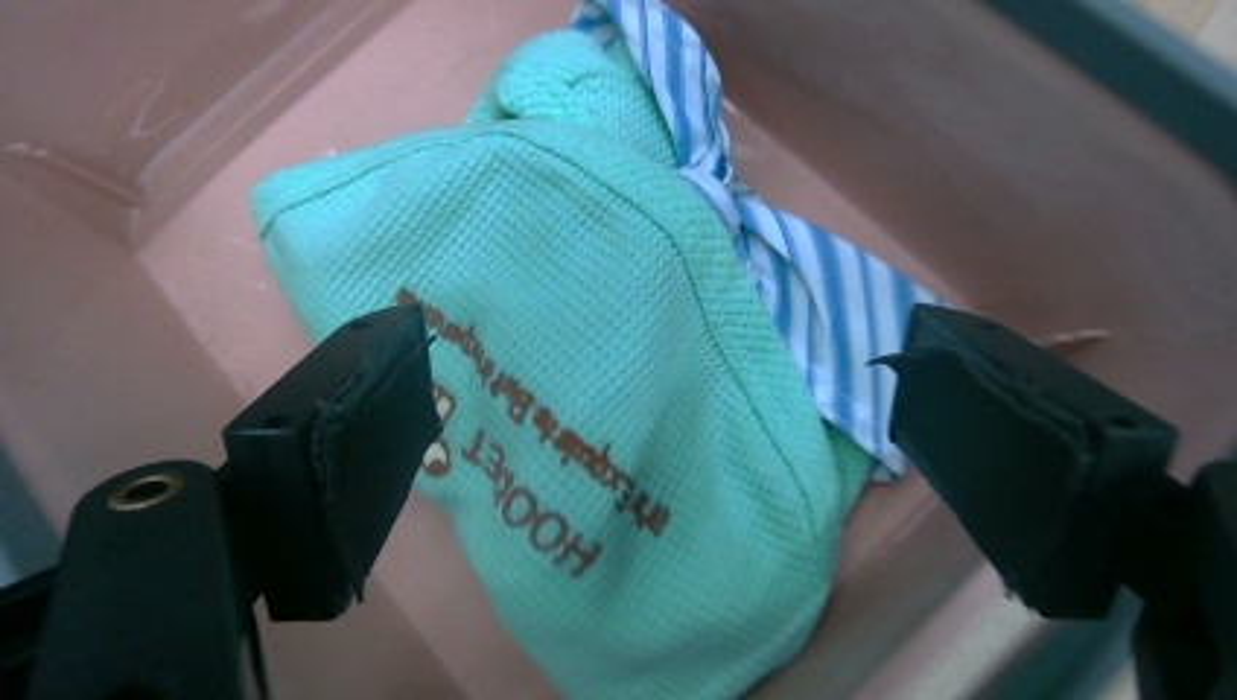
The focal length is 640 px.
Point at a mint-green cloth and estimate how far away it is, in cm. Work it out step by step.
Pixel: (643, 476)
Opposite edges: (419, 486), (750, 288)
Apparent span = √((750 - 419)² + (486 - 288)²) = 386 px
Physical span ≈ 9.6 cm
Distance from the camera = focal length · physical span / apparent span = 640 · 9.6 / 386 = 15.9 cm
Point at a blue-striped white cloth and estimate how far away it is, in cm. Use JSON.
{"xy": [838, 298], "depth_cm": 16.9}
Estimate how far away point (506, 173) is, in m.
0.155
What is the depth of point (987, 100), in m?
0.137
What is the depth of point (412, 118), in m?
0.211
